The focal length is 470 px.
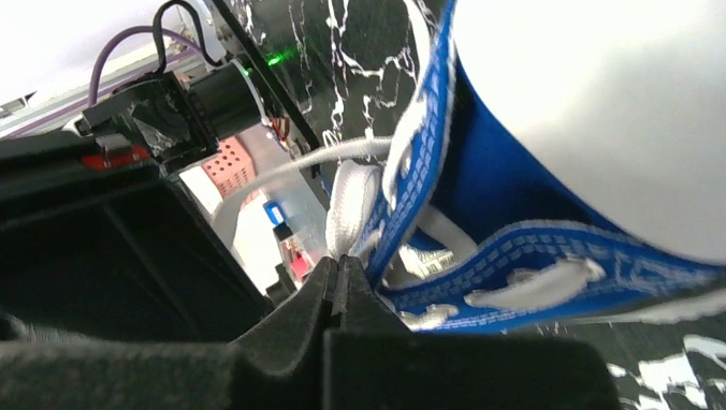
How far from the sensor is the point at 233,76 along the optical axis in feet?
1.377

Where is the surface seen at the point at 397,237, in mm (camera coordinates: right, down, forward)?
(9, 9, 126)

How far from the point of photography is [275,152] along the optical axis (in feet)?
1.907

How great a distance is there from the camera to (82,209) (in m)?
0.133

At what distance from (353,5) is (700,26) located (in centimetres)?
17.8

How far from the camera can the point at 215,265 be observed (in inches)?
5.94

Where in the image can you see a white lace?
(349, 205)

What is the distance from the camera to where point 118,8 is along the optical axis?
2.073 feet

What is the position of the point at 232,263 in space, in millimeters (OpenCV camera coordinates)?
(-42, 19, 150)

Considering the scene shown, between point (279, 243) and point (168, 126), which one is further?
point (279, 243)

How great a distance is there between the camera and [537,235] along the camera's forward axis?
0.316 ft

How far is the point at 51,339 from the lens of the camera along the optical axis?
0.354 feet

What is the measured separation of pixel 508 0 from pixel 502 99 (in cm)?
1.7

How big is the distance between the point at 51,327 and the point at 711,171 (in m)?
0.134

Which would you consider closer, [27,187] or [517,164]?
[517,164]

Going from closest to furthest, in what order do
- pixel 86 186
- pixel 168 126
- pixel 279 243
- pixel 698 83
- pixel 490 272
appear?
1. pixel 698 83
2. pixel 490 272
3. pixel 86 186
4. pixel 168 126
5. pixel 279 243

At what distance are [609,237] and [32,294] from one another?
13.6 centimetres

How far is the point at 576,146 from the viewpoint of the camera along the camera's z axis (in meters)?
0.077
